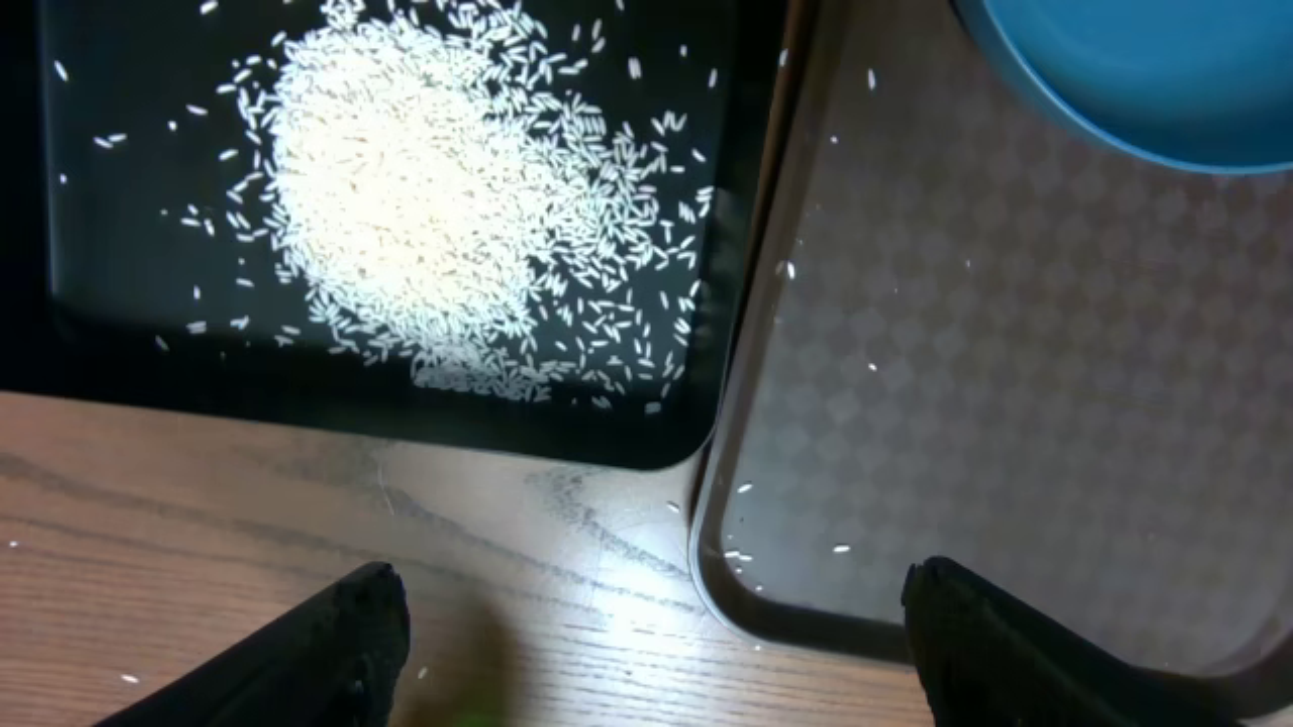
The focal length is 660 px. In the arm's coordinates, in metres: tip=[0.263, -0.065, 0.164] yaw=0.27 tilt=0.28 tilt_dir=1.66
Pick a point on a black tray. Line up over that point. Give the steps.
Black tray: at (118, 261)
Going straight down, the gripper lands at: (627, 371)
Error right in the picture ~ -0.196 m
Error up in the picture ~ 0.042 m
Picture right, in the arm's axes = (cos(yaw), sin(yaw)) = (cos(0.27), sin(0.27)) = (0.964, 0.267)
Picture up, in the arm's axes = (-sin(yaw), cos(yaw)) = (-0.267, 0.964)
Move = error right * picture right + error up * picture up = -0.196 * (0.964, 0.267) + 0.042 * (-0.267, 0.964) = (-0.200, -0.012) m
Goal = tip + move = (0.263, -0.065) + (-0.200, -0.012) = (0.063, -0.077) m
Length of the move = sqrt((-0.200)**2 + (-0.012)**2) = 0.200 m
Lined up already (within 0.02 m)? 0.200 >= 0.02, so no
